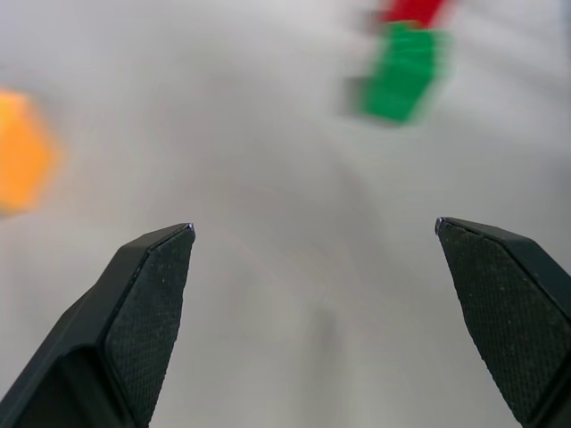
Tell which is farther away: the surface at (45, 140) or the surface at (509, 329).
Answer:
surface at (45, 140)
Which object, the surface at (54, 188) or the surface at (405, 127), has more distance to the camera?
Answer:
surface at (405, 127)
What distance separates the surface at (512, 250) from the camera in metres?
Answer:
0.072
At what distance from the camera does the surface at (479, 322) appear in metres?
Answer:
0.080
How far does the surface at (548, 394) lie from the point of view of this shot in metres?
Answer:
0.060
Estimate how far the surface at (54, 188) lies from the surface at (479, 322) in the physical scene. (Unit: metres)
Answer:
0.160
